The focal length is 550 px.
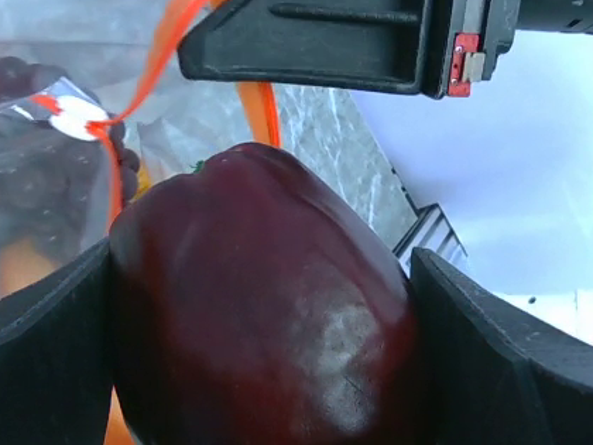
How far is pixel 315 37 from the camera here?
180mm

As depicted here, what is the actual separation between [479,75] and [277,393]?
4.68 inches

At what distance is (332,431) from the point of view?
0.101 meters

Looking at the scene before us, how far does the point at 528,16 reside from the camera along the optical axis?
0.187 metres

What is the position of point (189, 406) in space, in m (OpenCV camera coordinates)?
(-0.020, 0.034, 0.103)

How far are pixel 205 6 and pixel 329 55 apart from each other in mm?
44

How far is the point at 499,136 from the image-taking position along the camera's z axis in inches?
28.03

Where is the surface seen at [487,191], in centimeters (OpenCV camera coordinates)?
(26.3, -4.3, 75.7)

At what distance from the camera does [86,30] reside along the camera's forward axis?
0.458 m

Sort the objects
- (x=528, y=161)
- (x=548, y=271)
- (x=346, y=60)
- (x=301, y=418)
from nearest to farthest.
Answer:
(x=301, y=418) < (x=346, y=60) < (x=528, y=161) < (x=548, y=271)

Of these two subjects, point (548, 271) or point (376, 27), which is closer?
point (376, 27)

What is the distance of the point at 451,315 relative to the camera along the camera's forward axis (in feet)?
0.340

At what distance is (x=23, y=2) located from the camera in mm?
427

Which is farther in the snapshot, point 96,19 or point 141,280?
point 96,19

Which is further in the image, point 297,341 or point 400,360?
point 297,341

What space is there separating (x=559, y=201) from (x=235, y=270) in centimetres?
70.1

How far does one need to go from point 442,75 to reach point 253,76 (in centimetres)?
6.1

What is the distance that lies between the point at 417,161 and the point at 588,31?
1.945ft

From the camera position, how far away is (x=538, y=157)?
2.297ft

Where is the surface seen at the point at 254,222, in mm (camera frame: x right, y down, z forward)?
(-9, 0, 117)

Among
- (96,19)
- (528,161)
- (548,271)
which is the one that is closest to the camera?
(96,19)

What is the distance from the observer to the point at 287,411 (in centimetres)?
9.9

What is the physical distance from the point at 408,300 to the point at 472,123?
25.85 inches
